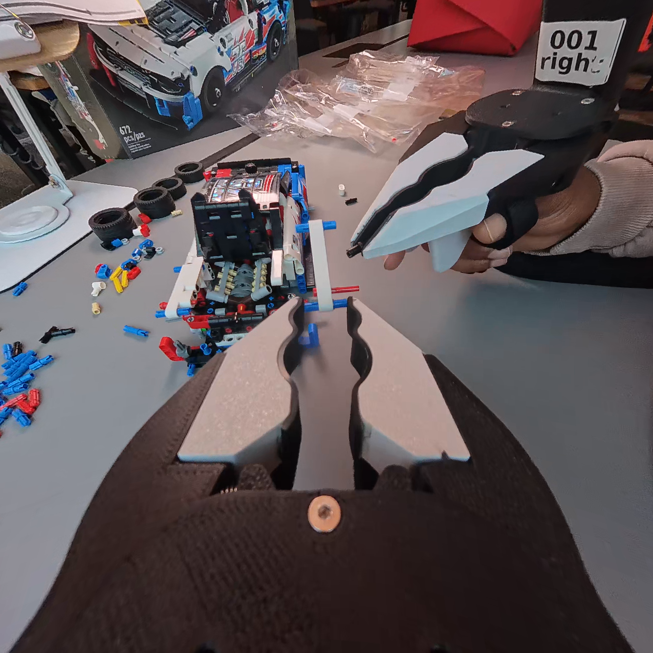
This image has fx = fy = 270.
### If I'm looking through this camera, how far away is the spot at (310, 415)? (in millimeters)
About 191 millimeters.

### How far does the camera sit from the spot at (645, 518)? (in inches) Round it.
About 6 inches.

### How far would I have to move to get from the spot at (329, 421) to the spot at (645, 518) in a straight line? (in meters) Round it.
It's about 0.18 meters.

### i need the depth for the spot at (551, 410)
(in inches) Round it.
Approximately 7 inches.

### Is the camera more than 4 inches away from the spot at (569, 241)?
Yes.

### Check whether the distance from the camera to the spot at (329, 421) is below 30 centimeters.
Yes.

